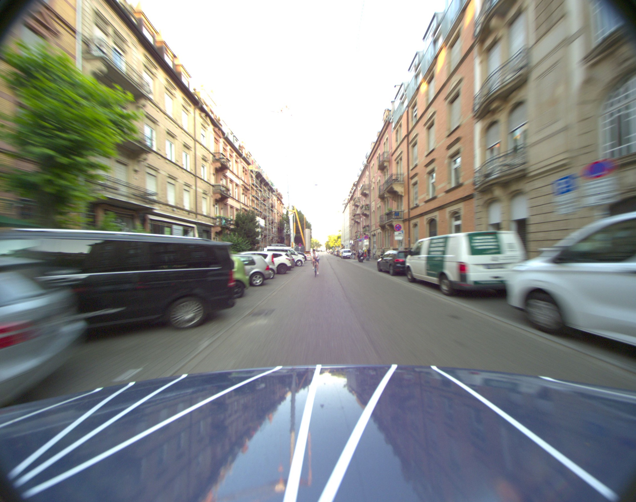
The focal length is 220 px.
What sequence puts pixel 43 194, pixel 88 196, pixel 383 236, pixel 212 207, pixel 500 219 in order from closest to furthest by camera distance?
pixel 43 194 < pixel 88 196 < pixel 500 219 < pixel 212 207 < pixel 383 236

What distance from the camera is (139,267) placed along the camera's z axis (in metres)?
4.02

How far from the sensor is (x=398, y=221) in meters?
20.9

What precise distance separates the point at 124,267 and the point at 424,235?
17.5 metres

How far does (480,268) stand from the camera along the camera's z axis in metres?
5.98

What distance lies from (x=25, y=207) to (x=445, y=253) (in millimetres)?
15248

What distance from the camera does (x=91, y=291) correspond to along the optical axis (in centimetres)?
361

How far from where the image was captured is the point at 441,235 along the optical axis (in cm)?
1455

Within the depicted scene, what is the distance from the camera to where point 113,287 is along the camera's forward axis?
3753 mm

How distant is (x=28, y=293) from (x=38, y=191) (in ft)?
23.1

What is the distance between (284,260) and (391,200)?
13804 mm

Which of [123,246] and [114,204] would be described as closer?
[123,246]

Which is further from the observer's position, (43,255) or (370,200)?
(370,200)

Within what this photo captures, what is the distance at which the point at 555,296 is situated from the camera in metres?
3.50

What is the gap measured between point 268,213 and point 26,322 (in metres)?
47.5

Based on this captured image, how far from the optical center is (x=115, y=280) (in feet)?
12.4

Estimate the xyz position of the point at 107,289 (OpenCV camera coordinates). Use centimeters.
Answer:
(-350, 60, 370)

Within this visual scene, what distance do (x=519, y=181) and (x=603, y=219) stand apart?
293 cm

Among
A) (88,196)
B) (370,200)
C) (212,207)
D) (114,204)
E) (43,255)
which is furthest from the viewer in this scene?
(370,200)

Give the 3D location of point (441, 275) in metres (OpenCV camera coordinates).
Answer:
(3.88, 0.71, 7.07)

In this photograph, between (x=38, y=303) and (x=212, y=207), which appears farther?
(x=212, y=207)

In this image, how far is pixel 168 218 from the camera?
696 inches

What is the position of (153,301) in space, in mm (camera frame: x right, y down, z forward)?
(-3010, 871, 4057)
